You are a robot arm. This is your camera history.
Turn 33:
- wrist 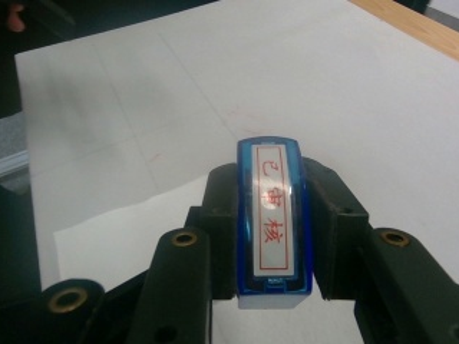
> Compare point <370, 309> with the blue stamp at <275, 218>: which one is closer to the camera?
Point <370, 309>
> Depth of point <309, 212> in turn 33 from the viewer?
Roughly 4 in
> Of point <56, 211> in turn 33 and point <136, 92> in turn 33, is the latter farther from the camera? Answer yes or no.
Yes
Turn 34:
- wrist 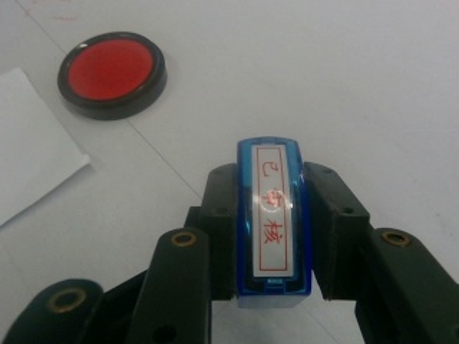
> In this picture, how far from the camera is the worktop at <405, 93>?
Roughly 8 in
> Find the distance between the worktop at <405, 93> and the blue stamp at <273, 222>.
Roughly 7 in
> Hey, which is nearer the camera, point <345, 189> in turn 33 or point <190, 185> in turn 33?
Point <345, 189> in turn 33
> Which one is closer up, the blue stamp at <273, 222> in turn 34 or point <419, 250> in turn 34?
Point <419, 250> in turn 34
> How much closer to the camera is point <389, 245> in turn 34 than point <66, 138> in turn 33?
11 in
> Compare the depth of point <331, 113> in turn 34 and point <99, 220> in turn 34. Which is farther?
Point <331, 113> in turn 34
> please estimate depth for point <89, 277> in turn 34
Roughly 6 in
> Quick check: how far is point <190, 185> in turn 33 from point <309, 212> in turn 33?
Roughly 8 in
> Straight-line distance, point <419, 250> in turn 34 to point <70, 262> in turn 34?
Roughly 6 in
